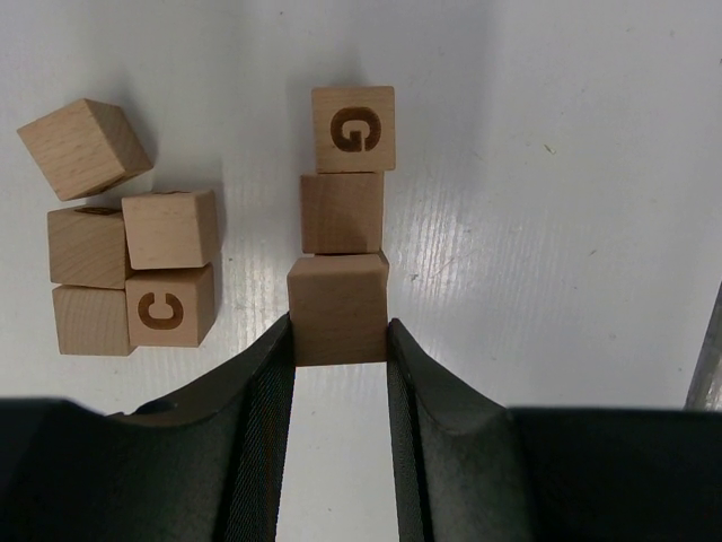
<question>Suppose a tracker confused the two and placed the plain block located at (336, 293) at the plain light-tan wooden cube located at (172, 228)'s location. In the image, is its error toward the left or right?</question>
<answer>Left.</answer>
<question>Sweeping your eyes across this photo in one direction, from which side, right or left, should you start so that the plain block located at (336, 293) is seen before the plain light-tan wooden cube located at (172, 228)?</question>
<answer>Right.</answer>
